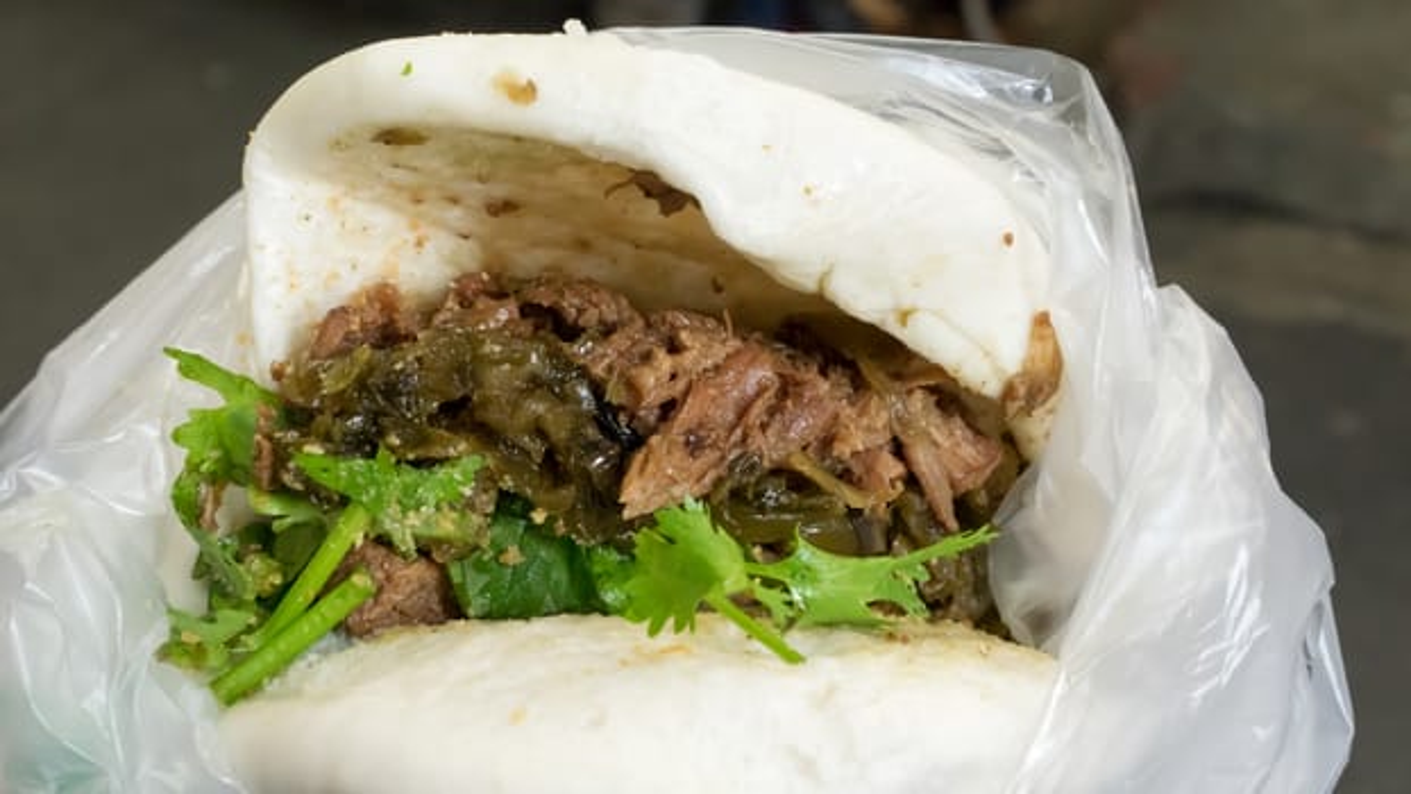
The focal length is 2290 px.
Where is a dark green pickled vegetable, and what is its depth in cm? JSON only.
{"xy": [472, 418], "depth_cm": 28.8}
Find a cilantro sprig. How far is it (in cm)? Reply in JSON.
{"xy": [781, 588], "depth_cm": 27.9}
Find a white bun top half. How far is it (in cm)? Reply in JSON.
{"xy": [572, 209], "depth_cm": 29.3}
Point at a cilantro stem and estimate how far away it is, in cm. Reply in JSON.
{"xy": [293, 638], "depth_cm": 28.4}
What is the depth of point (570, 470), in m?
0.286
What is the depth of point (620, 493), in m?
0.281
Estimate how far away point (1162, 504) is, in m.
0.291
